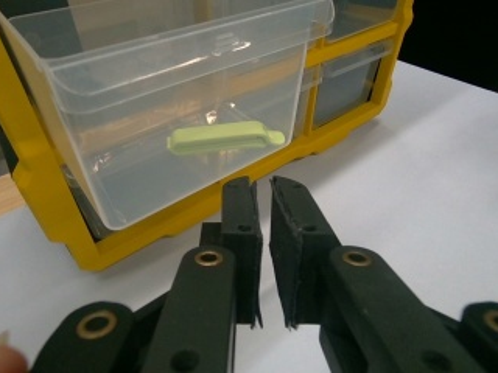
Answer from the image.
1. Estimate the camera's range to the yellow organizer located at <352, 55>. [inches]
13.2 inches
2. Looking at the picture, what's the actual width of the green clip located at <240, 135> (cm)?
1.2 centimeters
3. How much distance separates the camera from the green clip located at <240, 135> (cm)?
16.5 centimeters
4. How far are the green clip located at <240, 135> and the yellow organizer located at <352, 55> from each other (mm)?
234 millimeters
